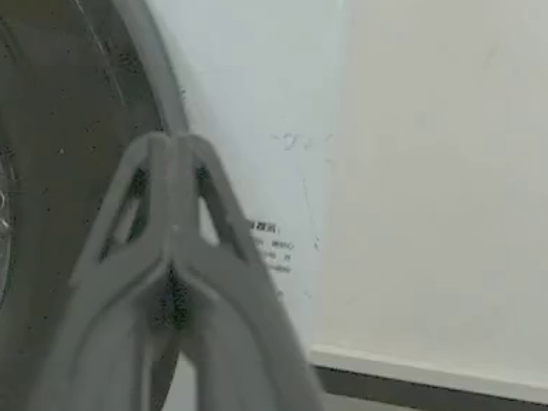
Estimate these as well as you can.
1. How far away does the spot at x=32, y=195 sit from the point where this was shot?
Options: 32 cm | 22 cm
32 cm
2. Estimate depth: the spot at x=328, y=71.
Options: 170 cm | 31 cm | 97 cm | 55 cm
31 cm
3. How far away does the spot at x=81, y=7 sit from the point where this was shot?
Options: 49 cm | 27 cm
27 cm
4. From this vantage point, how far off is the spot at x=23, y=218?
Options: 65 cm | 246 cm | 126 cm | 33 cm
33 cm
